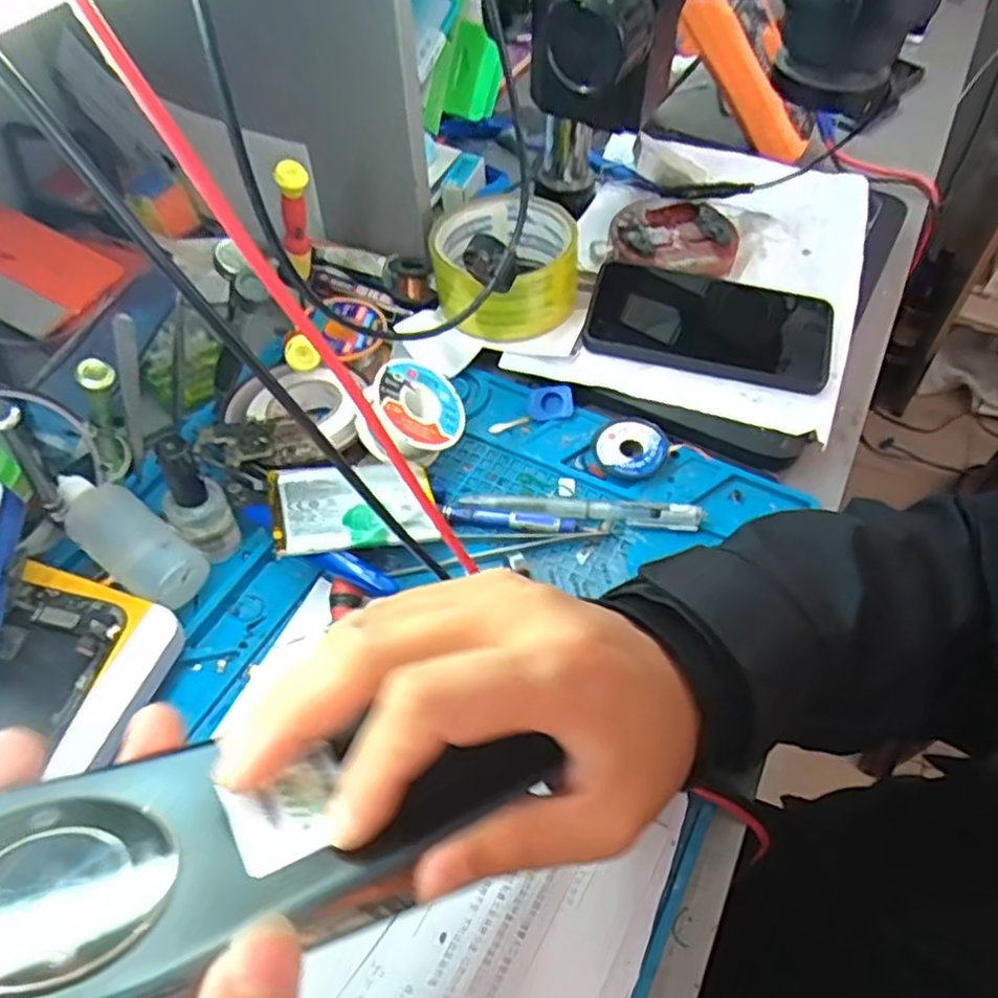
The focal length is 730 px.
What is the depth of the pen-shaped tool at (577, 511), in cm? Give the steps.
Edge pixels: (452, 503), (704, 519)
Physical size across the view ≈ 14.1 cm
Size in the image = √((704 − 452)² + (519 − 503)²) = 253 px
Depth = focal length × physical size / size in the image = 730 × 14.1 / 253 = 40.7 cm
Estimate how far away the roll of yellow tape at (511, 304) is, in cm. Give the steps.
Edge pixels: (507, 193), (507, 344)
Physical size across the view ≈ 9.5 cm
Size in the image = 344 − 193 = 151 px
Depth = focal length × physical size / size in the image = 730 × 9.5 / 151 = 45.9 cm
